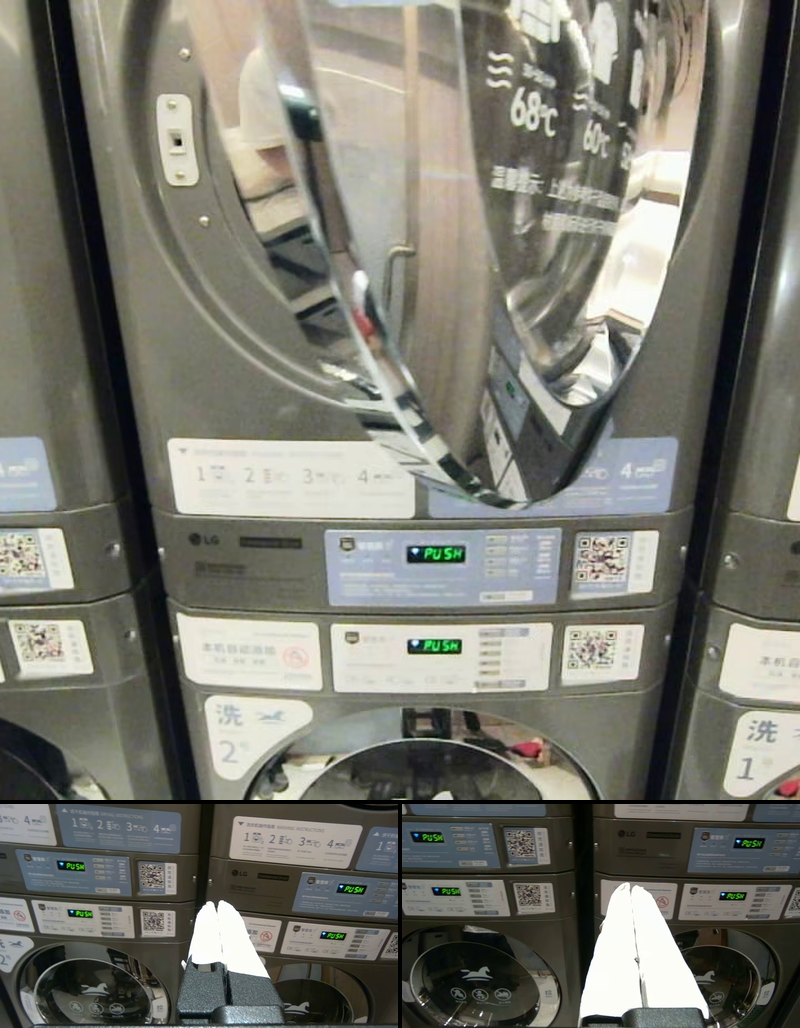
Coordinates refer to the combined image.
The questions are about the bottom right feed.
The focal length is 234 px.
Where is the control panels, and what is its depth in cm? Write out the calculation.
Position in the image: (751, 851)
Endpoints: (751, 873), (752, 828)
Apparent size = √((752 - 751)² + (873 - 828)²) = 45 px
Real size ≈ 10.8 cm
Distance from the camera = focal length × real size / apparent size = 234 × 10.8 / 45 = 56.2 cm
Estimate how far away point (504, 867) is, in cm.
56.6
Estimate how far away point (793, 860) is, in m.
0.56
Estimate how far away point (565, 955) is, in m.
0.72
